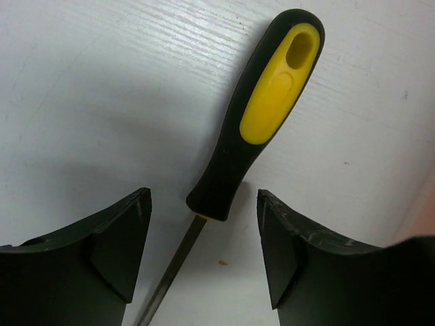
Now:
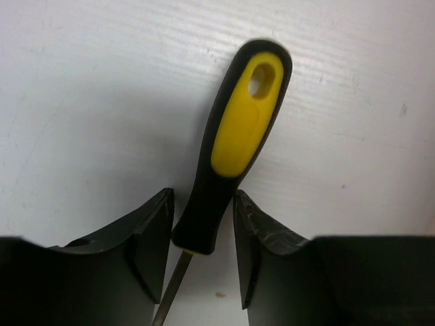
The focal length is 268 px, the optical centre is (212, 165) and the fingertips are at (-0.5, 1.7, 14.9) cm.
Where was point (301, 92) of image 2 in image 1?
[319, 69]
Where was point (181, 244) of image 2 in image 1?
[196, 209]
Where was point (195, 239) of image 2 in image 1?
[211, 204]
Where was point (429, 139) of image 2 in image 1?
[425, 125]
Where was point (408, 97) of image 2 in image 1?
[411, 84]
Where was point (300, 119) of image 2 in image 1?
[315, 95]
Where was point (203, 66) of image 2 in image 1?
[231, 32]
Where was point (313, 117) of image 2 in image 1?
[327, 94]
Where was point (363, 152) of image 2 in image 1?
[367, 131]
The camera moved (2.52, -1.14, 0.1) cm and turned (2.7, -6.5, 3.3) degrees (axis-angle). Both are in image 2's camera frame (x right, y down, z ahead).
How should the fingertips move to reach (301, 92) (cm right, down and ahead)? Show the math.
In image 1: (319, 69)
Lens distortion: small
With the camera's turn undone = (319, 69) rotated by (-2.7, 6.5, -3.3) degrees = (348, 71)
Disparity in x = 348 - 301 = 47 px
Pixels from centre = 348 - 212 = 136 px
Depth = (focal length * move right - pixels from centre * move ahead) / disparity = (268 * 2.52 - 136 * 0.1) / 47 = (675.36 - 13.6) / 47 = 661.76 / 47 = 14.1 cm
Right of the camera = (x - centre x) * depth / focal length = (301 - 212) * 14.1 / 268 = 4.7 cm
Down from the camera = (y - centre y) * depth / focal length = (92 - 165) * 14.1 / 268 = -3.8 cm
From the fingertips = (right, down, depth) - fingertips = (4.7, -3.8, 14.1) - (-0.5, 1.7, 14.9) = (5.2, -5.5, -0.8) cm
Would closing now pinch that exact spot? no
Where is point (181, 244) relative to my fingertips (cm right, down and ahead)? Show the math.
In image 1: (196, 209)
Lens distortion: small
With the camera's turn undone = (196, 209) rotated by (-2.7, 6.5, -3.3) degrees = (229, 222)
Disparity in x = 229 - 181 = 48 px
Pixels from centre = 229 - 212 = 17 px
Depth = (focal length * move right - pixels from centre * move ahead) / disparity = (268 * 2.52 - 17 * 0.1) / 48 = (675.36 - 1.7) / 48 = 673.66 / 48 = 14.0 cm
Right of the camera = (x - centre x) * depth / focal length = (181 - 212) * 14.0 / 268 = -1.6 cm
Down from the camera = (y - centre y) * depth / focal length = (244 - 165) * 14.0 / 268 = 4.1 cm
From the fingertips = (right, down, depth) - fingertips = (-1.6, 4.1, 14.0) - (-0.5, 1.7, 14.9) = (-1.1, 2.4, -0.9) cm
Would closing now pinch that exact spot? maybe
